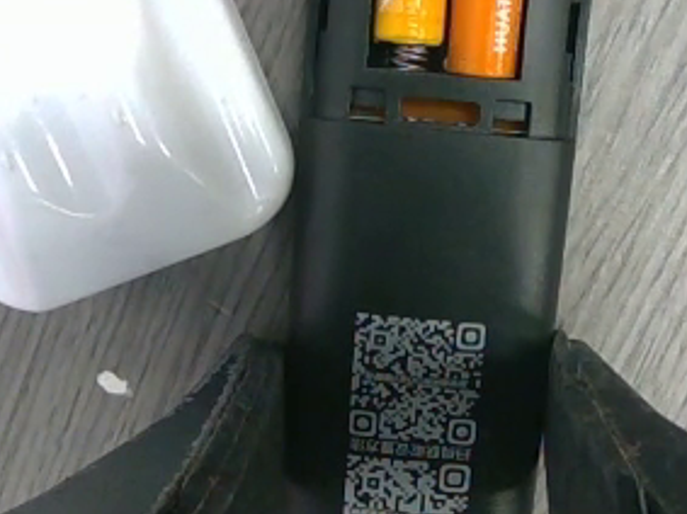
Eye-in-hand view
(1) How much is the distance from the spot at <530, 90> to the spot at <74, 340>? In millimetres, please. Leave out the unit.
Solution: 82
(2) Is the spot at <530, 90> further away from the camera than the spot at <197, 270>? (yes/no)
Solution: no
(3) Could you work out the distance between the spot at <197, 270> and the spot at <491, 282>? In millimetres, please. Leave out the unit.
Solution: 48
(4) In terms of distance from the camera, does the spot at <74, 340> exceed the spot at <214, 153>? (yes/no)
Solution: yes
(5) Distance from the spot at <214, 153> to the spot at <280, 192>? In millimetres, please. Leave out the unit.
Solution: 10
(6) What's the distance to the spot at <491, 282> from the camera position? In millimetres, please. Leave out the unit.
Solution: 133
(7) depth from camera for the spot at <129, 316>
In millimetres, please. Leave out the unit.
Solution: 154
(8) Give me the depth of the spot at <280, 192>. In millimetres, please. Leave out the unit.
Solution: 134
